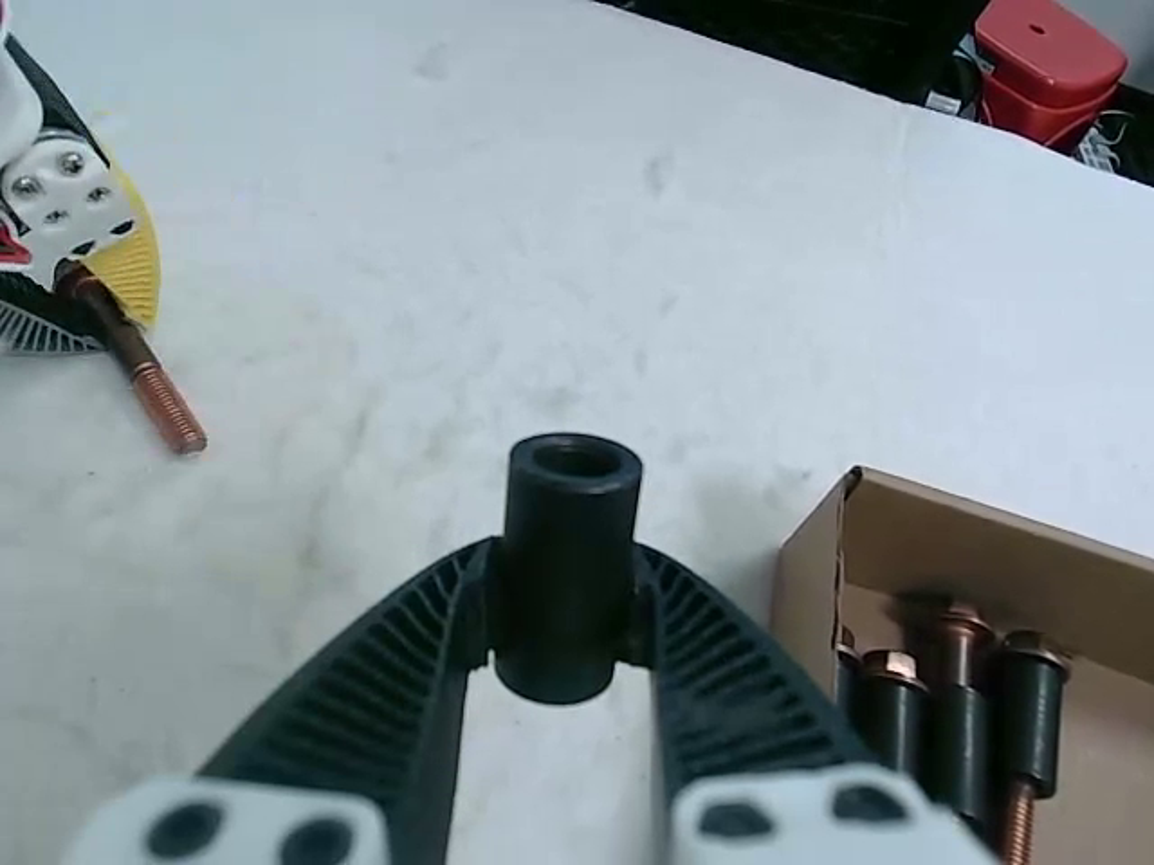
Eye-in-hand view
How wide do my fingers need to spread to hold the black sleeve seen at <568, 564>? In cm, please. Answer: ~2.2cm
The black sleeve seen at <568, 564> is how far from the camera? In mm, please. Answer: ~121mm
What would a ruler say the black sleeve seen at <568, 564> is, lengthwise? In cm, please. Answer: ~4.3cm
